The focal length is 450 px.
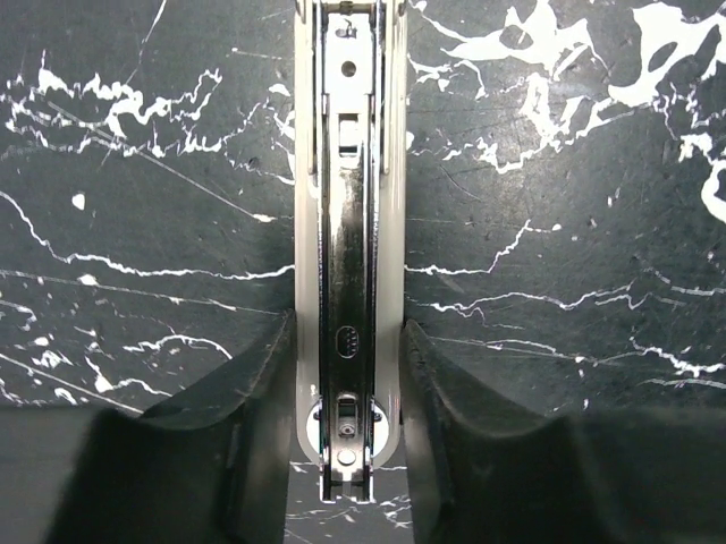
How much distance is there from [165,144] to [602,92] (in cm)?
13.5

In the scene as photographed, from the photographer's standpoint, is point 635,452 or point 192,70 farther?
point 192,70

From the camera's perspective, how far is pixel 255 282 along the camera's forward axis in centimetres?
15.0

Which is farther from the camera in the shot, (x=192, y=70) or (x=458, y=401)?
(x=192, y=70)

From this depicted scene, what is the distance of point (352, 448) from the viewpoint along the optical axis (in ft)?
0.441

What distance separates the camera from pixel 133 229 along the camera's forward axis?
147 millimetres

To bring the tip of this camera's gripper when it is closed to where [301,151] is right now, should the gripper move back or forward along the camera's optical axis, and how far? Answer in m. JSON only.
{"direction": "back", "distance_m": 0.024}

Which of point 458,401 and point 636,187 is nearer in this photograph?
point 458,401

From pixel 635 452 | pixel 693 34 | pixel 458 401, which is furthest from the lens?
pixel 693 34

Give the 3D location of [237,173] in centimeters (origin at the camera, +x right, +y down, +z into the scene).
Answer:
(-3.7, -3.2, 14.1)

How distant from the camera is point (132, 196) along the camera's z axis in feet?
0.472

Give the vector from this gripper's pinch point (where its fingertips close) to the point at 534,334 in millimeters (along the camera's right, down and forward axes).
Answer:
(63, 2, 2)

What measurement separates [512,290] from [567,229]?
26mm

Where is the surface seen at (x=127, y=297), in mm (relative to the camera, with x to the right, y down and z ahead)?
(-78, 8, 153)

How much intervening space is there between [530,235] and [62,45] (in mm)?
156

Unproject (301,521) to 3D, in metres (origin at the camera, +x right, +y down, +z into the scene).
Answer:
(-0.021, 0.098, 0.174)

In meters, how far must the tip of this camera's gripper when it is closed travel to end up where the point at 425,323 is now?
0.026

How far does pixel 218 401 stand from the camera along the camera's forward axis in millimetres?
79

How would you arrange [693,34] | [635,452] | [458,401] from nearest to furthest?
[635,452]
[458,401]
[693,34]

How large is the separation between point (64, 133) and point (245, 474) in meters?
0.126

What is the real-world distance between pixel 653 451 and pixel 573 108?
0.417 ft

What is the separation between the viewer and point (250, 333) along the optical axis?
0.508 ft

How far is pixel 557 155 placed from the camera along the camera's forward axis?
0.447ft

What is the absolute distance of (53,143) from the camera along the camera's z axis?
0.460 feet

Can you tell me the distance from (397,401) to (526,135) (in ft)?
0.304

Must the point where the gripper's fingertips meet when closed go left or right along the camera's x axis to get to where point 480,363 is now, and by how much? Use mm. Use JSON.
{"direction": "right", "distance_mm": 46}

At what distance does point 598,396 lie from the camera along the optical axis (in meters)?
0.157
